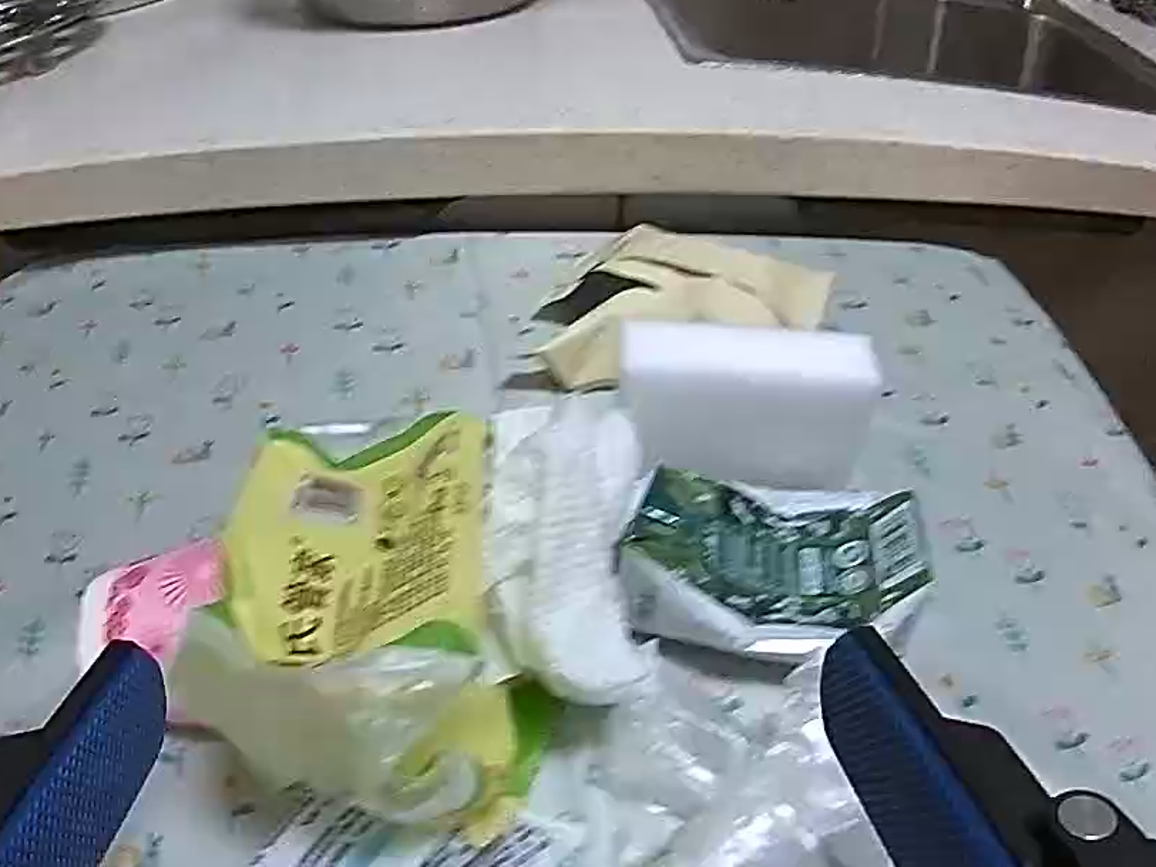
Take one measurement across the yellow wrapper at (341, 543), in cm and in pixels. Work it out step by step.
True size ≈ 7.9 cm
Edge pixels: (221, 555), (485, 529)
Apparent size = √((485 - 221)² + (555 - 529)²) = 265 px
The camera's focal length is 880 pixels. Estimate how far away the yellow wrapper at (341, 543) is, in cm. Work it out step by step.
Depth = focal length · true size / apparent size = 880 · 7.9 / 265 = 26.2 cm
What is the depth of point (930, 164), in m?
0.484
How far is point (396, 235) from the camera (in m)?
0.529
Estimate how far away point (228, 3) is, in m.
0.731
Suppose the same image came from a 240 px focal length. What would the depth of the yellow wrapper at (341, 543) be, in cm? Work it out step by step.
Depth = focal length · true size / apparent size = 240 · 7.9 / 265 = 7.2 cm
